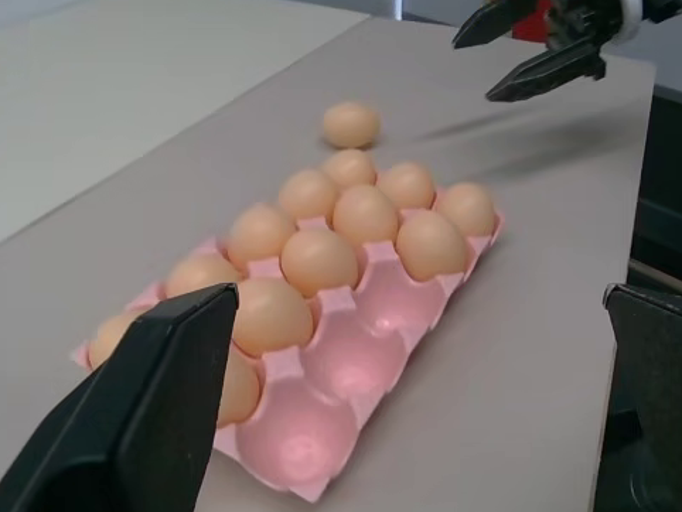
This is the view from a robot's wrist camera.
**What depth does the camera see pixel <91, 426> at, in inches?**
about 2.5 inches

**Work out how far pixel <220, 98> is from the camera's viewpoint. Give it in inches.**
about 21.6 inches

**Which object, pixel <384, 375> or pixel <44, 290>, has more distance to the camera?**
pixel <44, 290>

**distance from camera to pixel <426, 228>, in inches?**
about 11.8 inches

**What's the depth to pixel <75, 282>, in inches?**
about 13.1 inches

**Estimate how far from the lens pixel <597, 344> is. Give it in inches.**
about 11.6 inches

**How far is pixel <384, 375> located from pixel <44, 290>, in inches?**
about 8.1 inches

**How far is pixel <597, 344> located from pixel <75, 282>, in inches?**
about 11.8 inches

